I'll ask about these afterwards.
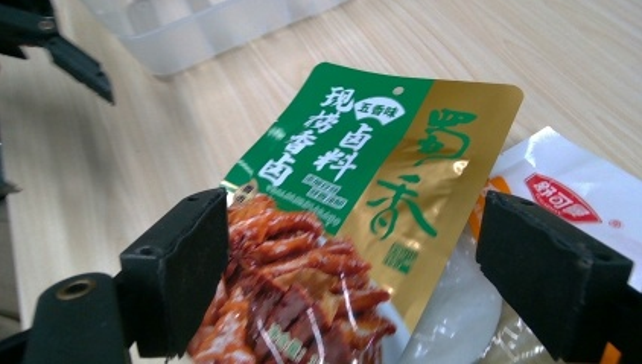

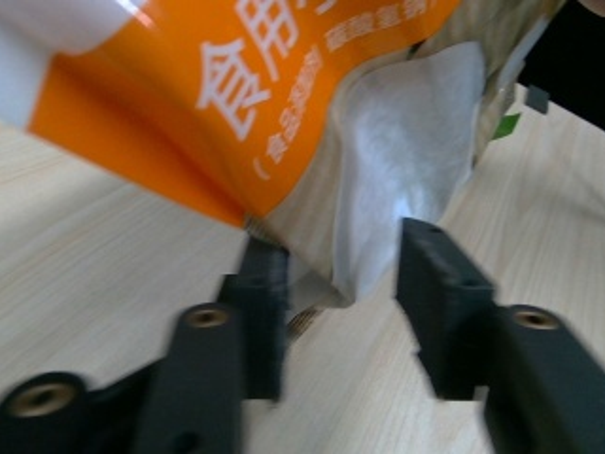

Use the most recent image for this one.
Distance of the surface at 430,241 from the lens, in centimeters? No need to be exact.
9 cm

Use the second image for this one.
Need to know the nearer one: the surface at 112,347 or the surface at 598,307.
The surface at 112,347

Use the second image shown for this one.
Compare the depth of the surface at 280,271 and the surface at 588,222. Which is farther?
The surface at 588,222

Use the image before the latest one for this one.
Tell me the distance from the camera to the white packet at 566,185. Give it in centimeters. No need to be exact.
20 cm

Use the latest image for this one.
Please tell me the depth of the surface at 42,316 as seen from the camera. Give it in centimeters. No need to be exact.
14 cm

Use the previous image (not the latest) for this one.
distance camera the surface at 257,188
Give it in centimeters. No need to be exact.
22 cm

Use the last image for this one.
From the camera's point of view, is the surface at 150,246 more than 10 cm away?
Yes

